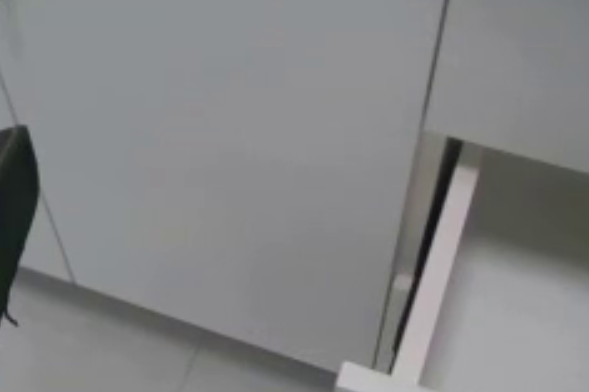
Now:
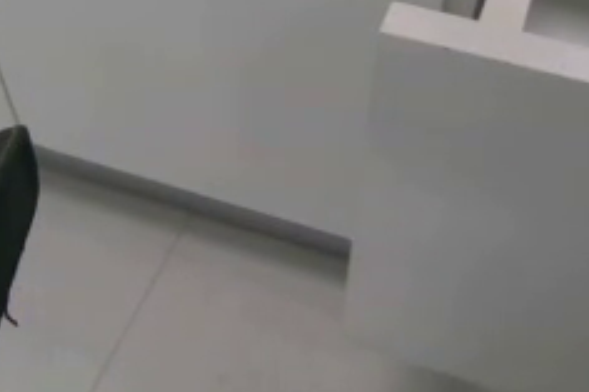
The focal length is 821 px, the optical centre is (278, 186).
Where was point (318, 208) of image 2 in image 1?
[306, 355]
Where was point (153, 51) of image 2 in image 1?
[183, 252]
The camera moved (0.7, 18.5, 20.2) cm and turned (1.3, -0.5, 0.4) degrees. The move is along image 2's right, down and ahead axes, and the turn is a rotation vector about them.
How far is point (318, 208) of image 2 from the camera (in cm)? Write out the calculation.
In image 1: (306, 355)
Lens distortion: small
Without the rotation = (306, 355) rotated by (-1.3, 0.5, -0.4) degrees = (315, 374)
Parallax in y = 374 - 208 = 166 px
Pixels from centre = 374 - 186 = 188 px
Depth = (focal length * move down - pixels from centre * move ahead) / parallax = (821 * 18.5 - 188 * 20.2) / 166 = (15188.5 - 3797.6) / 166 = 11390.9 / 166 = 68.6 cm
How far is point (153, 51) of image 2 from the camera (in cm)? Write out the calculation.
In image 1: (183, 252)
Lens distortion: small
Without the rotation = (183, 252) rotated by (-1.3, 0.5, -0.4) degrees = (191, 271)
Parallax in y = 271 - 51 = 220 px
Pixels from centre = 271 - 186 = 85 px
Depth = (focal length * move down - pixels from centre * move ahead) / parallax = (821 * 18.5 - 85 * 20.2) / 220 = (15188.5 - 1717) / 220 = 13471.5 / 220 = 61.2 cm
